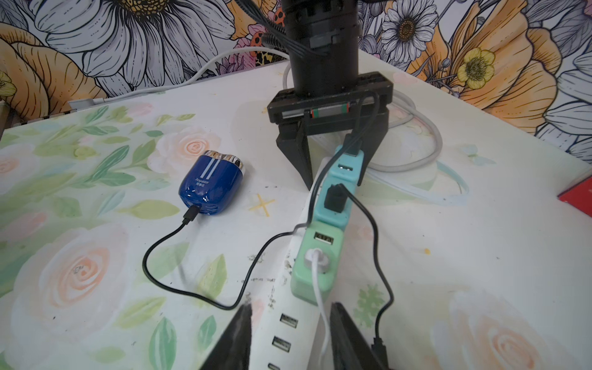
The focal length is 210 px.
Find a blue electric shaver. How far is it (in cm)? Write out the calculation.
Location: (210, 184)
Edges: (197, 206), (229, 154)
Size in pixels = sqrt((229 - 197)^2 + (206 - 154)^2) = 61 px
Actual size: about 6.4 cm
Depth = focal length * actual size / size in pixels = 210 * 6.4 / 61 = 22.0 cm
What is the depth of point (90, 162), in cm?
26.7
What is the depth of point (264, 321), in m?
0.127
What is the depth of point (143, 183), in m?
0.250
